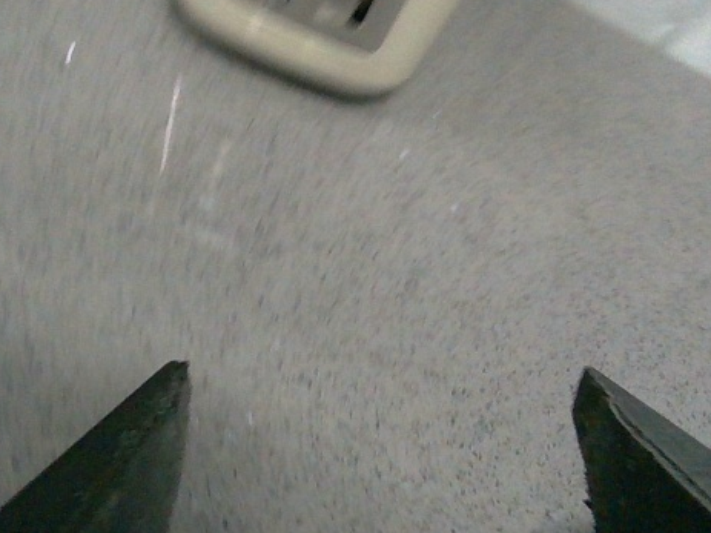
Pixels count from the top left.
What's the distance from my viewpoint to pixel <453, 246>, in metres?
0.35 m
0.11 m — is pixel <327, 426> closer than that to the camera? Reply YES or NO.
NO
Give an estimate of the distance between pixel <272, 235> and pixel <705, 36>. Report lengths in metres.
0.44 m
distance from camera to pixel <297, 97>, in metres?
0.35 m
Which object has the greater depth, pixel <688, 71> or pixel <272, 235>?
pixel <688, 71>
please estimate depth for pixel <552, 54>
Report lengths in metres.
0.50 m
Report the depth value at pixel <705, 36>. Report lengths in metres.
0.53 m
